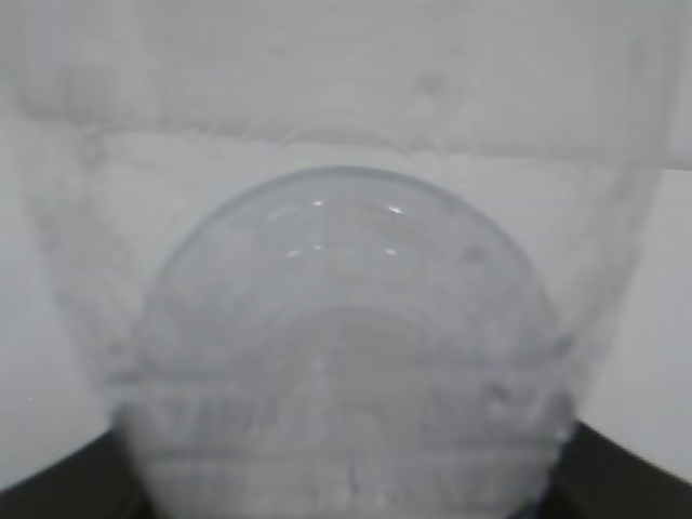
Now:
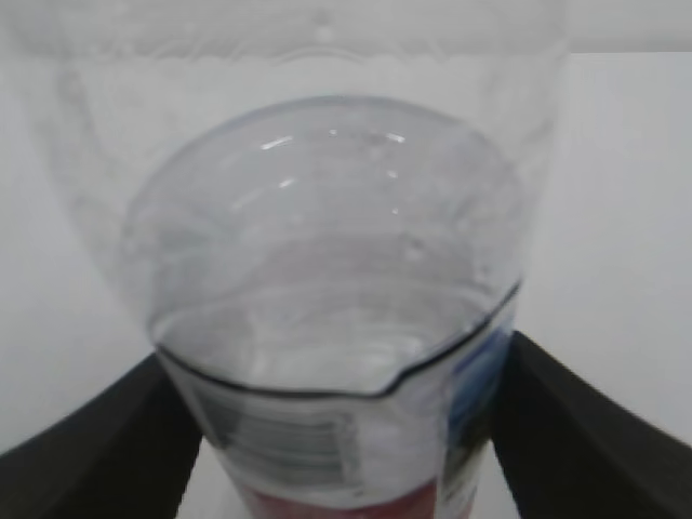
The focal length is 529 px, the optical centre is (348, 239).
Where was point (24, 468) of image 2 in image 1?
on the gripper
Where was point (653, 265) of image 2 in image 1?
[639, 391]
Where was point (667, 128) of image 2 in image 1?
[654, 248]
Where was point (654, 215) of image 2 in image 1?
[641, 338]
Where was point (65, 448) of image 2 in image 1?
on the gripper
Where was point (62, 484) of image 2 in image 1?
on the gripper
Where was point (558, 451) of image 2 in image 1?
on the gripper
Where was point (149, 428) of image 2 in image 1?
on the gripper
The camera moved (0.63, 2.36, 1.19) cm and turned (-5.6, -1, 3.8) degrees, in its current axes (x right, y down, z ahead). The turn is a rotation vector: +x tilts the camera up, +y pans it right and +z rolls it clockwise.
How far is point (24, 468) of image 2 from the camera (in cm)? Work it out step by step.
Match in image 1: it moves with the camera, so can't triangulate
Estimated depth ≈ 7.1 cm
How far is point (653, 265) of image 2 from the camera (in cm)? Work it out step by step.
Match in image 1: (639, 391)
Lens distortion: small
With the camera's turn undone = (639, 391) rotated by (5.6, 1, -3.8) degrees = (652, 318)
Parallax in y = 318 - 265 = 53 px
Pixels from centre = 318 - 239 = 79 px
Depth = (focal length × move down - pixels from centre × move ahead) / parallax = (529 × 2.36 - 79 × 1.19) / 53 = (1248.44 - 94.01) / 53 = 1154.43 / 53 = 21.8 cm
